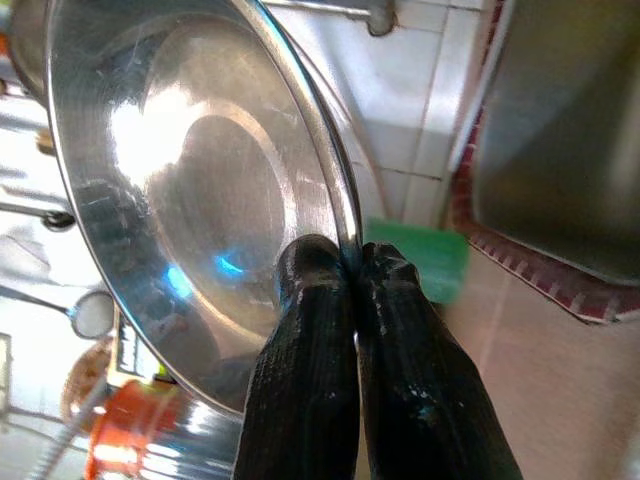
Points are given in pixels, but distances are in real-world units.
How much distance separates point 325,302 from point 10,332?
0.752 metres

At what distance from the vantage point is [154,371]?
0.379m

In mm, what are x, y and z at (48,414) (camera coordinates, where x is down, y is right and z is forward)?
(280, -442, 643)

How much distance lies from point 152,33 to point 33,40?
0.378 metres

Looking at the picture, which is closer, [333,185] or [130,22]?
[333,185]

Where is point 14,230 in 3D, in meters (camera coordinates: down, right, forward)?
(-0.015, -0.458, 0.592)

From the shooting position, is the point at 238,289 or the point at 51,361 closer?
the point at 238,289

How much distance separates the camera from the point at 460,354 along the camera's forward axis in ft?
0.218

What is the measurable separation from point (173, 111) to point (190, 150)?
1.8 centimetres

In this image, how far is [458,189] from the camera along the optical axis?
40.3cm

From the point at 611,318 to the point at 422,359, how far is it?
0.343ft

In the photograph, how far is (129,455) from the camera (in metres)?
0.312

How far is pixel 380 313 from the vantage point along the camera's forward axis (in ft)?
0.239

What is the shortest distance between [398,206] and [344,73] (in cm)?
17.4

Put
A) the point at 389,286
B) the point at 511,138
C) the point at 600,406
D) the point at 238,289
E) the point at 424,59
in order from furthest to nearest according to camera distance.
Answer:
the point at 424,59 → the point at 511,138 → the point at 238,289 → the point at 600,406 → the point at 389,286

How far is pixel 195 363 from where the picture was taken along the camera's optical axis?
18.7cm

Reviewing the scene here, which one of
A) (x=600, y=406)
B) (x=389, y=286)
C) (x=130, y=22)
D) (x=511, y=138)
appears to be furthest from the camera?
(x=511, y=138)

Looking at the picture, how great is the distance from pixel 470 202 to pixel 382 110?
0.570 feet

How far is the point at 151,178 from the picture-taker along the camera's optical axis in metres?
0.199

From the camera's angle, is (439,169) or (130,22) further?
(439,169)

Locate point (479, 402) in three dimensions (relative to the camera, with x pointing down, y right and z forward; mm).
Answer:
(25, 24, 61)

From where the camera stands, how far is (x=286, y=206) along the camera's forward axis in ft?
0.479

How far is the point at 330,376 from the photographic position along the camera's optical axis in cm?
6.0
